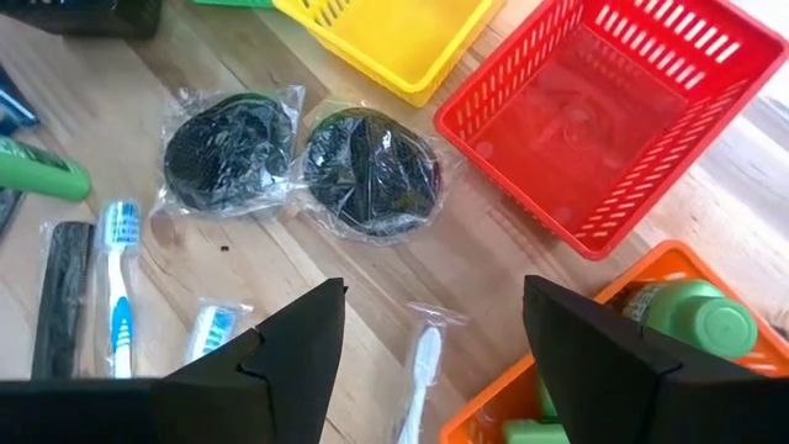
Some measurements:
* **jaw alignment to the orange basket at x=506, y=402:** right by 0.050 m, down by 0.125 m
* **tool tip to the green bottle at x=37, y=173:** 0.286 m
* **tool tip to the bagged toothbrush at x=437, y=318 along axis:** 0.119 m
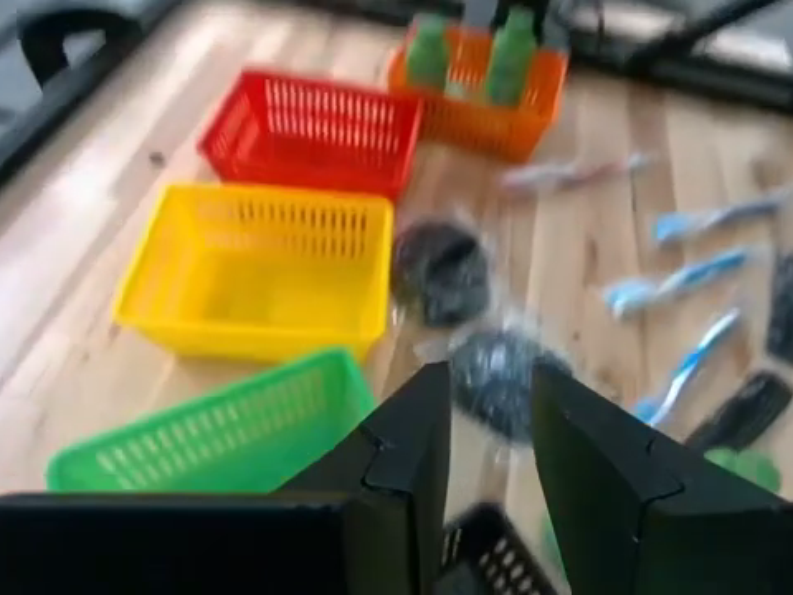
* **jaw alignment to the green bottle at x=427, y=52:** left by 0.025 m, up by 0.100 m
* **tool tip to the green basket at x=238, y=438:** 0.241 m
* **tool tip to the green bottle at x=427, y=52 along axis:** 0.389 m
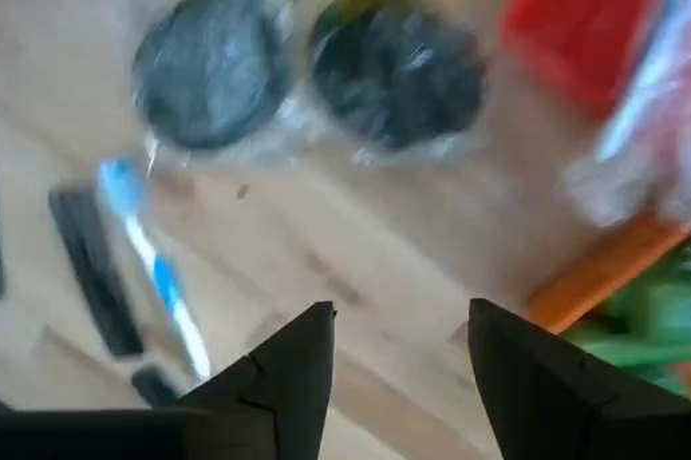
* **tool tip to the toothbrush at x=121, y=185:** 0.223 m
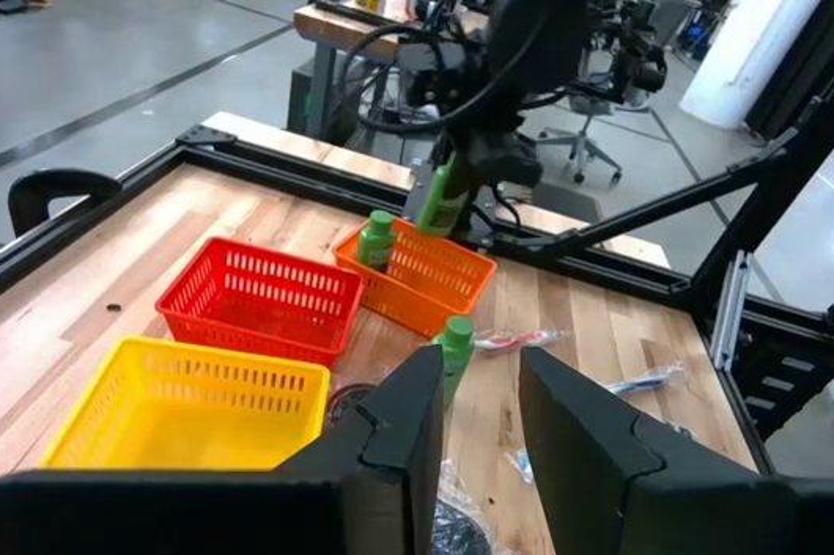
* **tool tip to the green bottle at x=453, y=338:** 0.304 m
